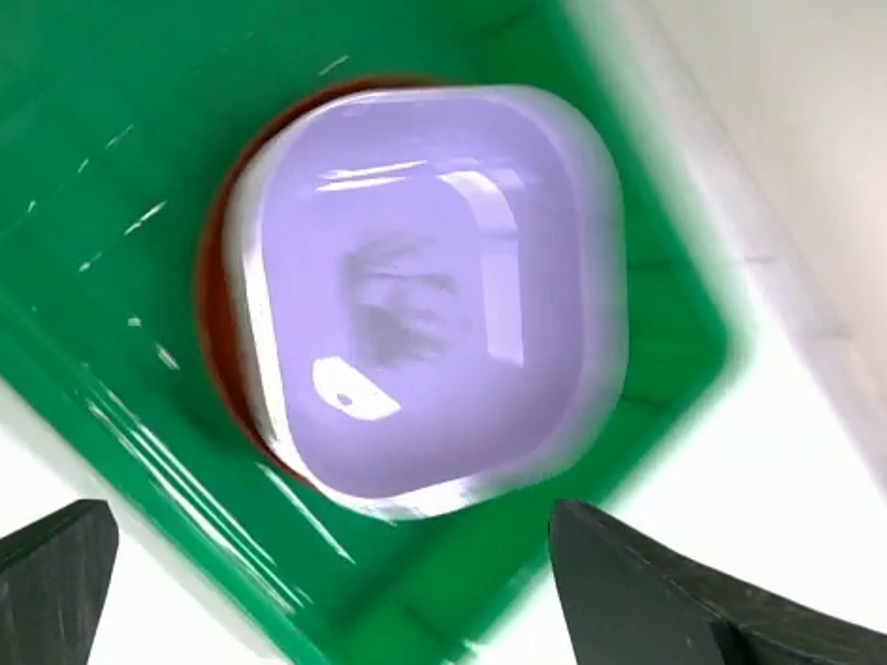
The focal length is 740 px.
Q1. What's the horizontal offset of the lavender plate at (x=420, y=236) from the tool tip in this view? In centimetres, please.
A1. right 3.4 cm

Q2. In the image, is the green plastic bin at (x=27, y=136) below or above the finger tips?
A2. above

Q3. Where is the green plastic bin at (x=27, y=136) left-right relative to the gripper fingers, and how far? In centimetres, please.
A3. left 11.7 cm

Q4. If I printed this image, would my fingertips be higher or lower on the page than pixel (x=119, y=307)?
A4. lower

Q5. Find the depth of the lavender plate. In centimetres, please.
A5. 32.0 cm

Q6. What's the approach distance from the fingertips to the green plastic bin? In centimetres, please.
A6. 17.7 cm

